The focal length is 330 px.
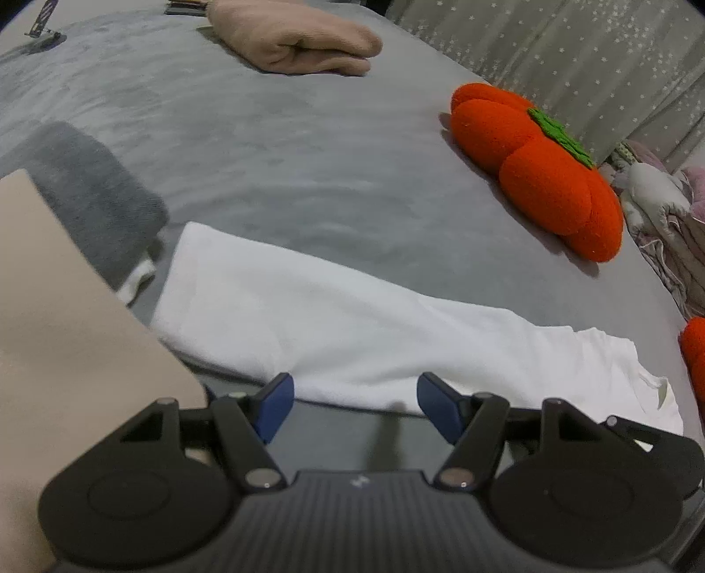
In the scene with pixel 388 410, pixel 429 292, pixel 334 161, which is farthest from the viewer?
pixel 334 161

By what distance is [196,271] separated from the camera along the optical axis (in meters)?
0.166

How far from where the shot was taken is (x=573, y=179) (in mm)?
354

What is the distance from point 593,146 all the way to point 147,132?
2533mm

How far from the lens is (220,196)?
20.9 cm

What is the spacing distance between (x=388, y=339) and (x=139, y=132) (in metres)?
0.274

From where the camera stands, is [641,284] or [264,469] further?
[641,284]

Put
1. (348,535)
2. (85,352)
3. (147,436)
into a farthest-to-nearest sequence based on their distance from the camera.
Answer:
(85,352), (147,436), (348,535)

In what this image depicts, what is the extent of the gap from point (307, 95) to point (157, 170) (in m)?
0.232

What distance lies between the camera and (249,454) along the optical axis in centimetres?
6.7

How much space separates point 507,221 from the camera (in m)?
0.367

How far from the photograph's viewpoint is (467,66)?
68.27 inches

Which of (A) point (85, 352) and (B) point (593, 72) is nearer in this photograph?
(A) point (85, 352)

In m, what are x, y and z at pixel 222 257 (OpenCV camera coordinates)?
(-0.081, -0.027, 0.179)

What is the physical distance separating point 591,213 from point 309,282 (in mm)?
406

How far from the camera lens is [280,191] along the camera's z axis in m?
0.233

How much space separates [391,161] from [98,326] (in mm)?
311

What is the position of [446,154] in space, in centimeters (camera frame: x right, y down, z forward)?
(11.5, -20.1, 39.9)

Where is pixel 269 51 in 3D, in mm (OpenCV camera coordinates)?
(-122, -339, 334)

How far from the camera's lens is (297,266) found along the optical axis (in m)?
0.201

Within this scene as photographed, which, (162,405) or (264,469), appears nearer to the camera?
(264,469)

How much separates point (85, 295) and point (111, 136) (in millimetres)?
203

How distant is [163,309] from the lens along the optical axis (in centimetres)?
14.4
